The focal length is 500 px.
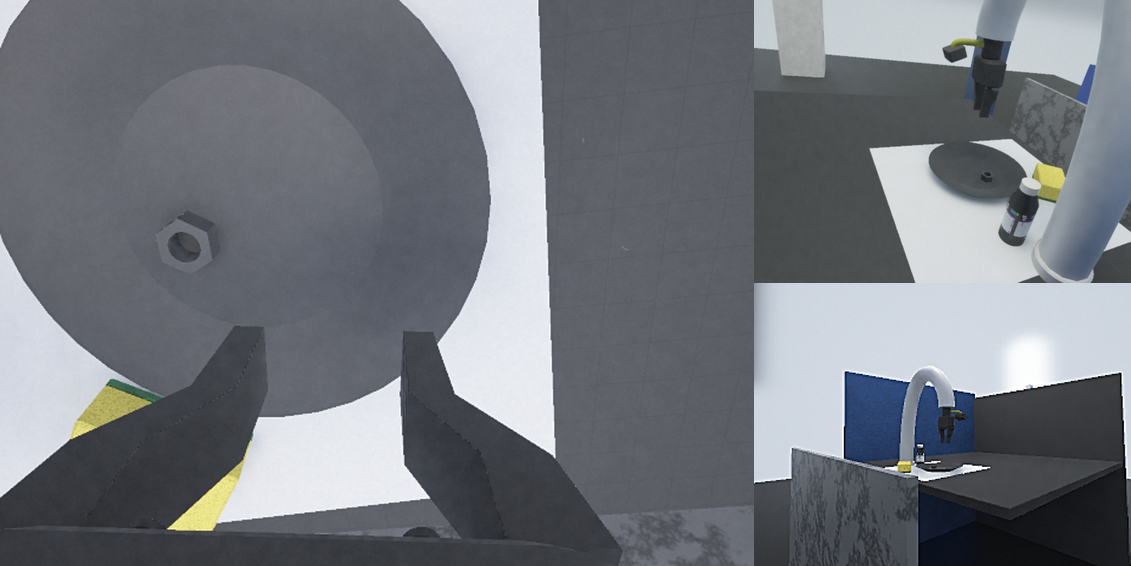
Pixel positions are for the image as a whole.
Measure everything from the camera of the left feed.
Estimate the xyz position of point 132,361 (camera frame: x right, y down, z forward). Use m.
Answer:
(-0.135, 0.043, 0.275)

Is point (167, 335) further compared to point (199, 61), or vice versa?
point (167, 335)

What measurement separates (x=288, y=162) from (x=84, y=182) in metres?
0.100

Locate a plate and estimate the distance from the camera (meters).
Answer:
[254, 149], 0.239 meters

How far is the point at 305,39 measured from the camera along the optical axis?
0.213 meters

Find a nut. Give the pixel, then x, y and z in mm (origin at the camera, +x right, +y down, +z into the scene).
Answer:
(178,252), at (-102, -16, 255)

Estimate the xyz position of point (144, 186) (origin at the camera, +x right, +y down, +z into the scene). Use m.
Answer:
(-0.116, -0.048, 0.247)

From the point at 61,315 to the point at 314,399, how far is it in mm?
141

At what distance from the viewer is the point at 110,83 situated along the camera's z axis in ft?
0.730

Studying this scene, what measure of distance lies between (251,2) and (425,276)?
145mm

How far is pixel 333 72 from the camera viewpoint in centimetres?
22.0

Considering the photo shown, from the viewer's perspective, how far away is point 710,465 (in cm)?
32.9

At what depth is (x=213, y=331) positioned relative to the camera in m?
0.281

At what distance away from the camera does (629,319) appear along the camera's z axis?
0.282 m

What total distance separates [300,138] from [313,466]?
0.214 metres

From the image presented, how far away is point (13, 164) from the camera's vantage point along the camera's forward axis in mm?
229

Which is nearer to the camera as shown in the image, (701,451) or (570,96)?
(570,96)

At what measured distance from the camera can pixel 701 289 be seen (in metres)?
0.273

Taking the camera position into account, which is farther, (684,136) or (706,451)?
(706,451)
